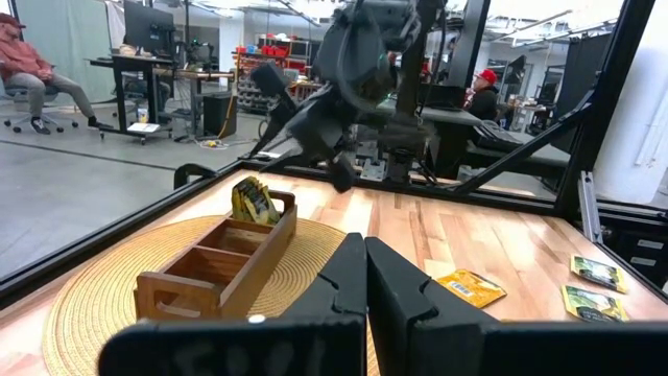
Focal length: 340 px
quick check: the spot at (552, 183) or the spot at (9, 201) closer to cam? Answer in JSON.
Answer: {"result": "spot at (552, 183)"}
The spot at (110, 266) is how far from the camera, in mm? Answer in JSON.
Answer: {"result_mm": 384}
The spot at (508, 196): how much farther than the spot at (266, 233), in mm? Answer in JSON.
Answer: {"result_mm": 321}
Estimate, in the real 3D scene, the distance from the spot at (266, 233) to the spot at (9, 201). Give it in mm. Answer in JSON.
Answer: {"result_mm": 2647}
